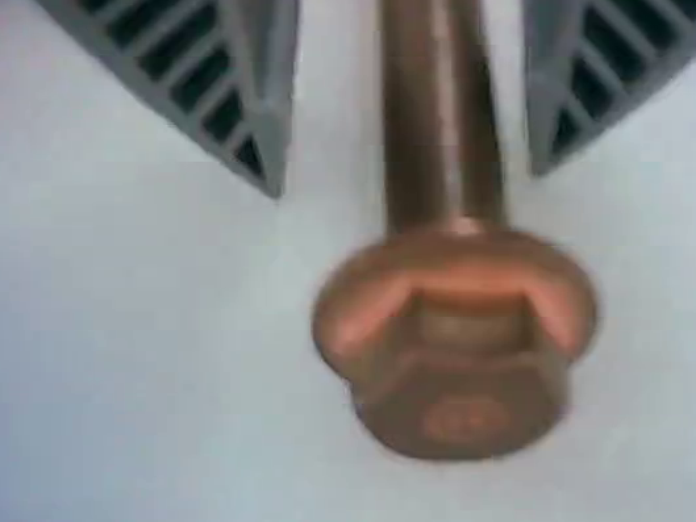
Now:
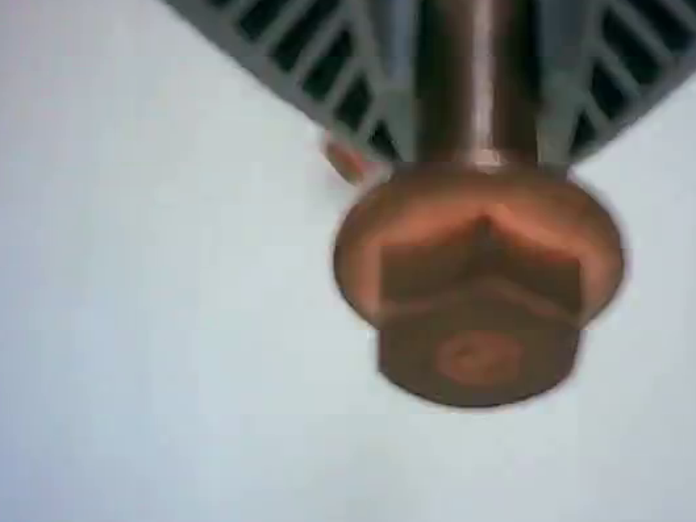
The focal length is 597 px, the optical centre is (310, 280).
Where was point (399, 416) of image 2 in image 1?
[588, 519]
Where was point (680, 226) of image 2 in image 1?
out of view
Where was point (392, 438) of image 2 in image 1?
out of view
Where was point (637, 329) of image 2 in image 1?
out of view
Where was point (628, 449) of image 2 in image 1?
out of view
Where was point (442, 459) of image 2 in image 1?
out of view
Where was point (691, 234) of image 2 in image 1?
out of view
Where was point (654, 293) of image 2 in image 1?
out of view
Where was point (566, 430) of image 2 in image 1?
out of view
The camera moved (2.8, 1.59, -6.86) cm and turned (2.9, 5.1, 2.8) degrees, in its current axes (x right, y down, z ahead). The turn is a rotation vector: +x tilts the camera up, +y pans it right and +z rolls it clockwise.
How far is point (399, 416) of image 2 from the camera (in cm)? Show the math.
Same point in image 1: (588, 519)
Lens distortion: small
Corrected for the turn = (588, 519) rotated by (-2.9, -5.1, -2.8) degrees = (542, 533)
Shift in x = 542 − 399 = 143 px
Pixels from centre = 542 − 310 = 232 px
Depth = (focal length × move right − pixels from centre × move ahead) ÷ shift = (597 × 2.8 − 232 × (-6.86)) ÷ 143 = (1671.6 − (-1591.52)) ÷ 143 = 3263.12 ÷ 143 = 22.8 cm
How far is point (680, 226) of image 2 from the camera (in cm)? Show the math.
Same point in image 1: out of view, so can't triangulate
Depth ≈ 19.6 cm
